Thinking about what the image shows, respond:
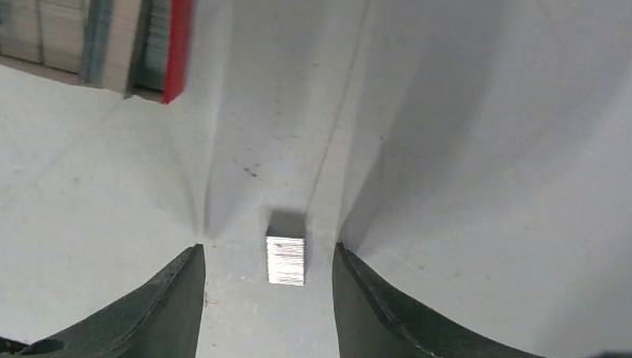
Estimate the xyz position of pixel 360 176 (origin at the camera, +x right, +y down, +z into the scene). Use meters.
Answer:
(0.013, -0.001, 0.136)

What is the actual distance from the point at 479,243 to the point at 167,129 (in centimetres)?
10.0

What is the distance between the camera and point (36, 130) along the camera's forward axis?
14.0 centimetres

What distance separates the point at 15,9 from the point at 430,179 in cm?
12.0

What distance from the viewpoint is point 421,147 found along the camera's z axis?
130 millimetres

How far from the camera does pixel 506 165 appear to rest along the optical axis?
0.428 ft

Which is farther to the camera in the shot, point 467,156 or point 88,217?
point 88,217

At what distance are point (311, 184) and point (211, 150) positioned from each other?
0.105ft

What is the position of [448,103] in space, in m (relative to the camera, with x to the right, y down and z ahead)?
(0.034, -0.019, 0.124)

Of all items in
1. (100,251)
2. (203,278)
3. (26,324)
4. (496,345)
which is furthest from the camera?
(26,324)

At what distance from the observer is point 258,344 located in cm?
17.6

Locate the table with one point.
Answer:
(269, 247)

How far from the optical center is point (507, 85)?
12.0cm

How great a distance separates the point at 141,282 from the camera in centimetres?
16.7

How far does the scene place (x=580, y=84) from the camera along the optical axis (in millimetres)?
119

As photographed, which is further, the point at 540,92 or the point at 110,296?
the point at 110,296

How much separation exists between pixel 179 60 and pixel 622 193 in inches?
4.86

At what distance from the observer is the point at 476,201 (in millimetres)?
136
